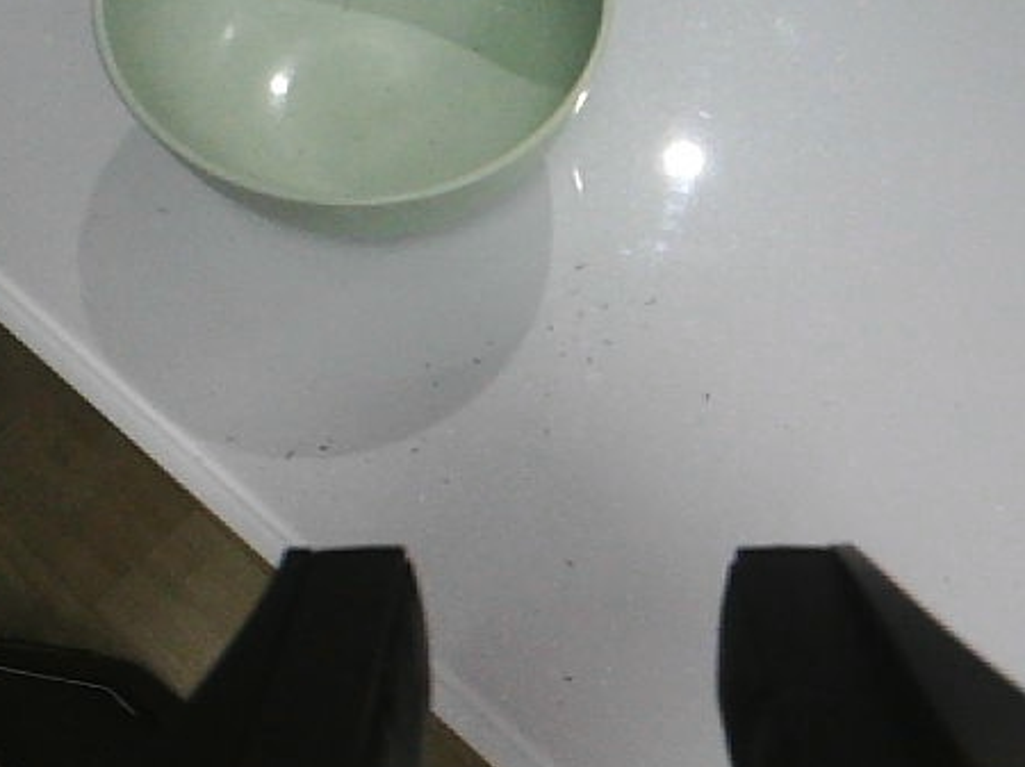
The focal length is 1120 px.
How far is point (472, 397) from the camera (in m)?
0.31
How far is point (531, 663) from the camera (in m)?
0.29
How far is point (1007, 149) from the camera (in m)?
0.36
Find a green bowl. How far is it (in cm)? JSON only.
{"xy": [349, 3], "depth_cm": 34.6}
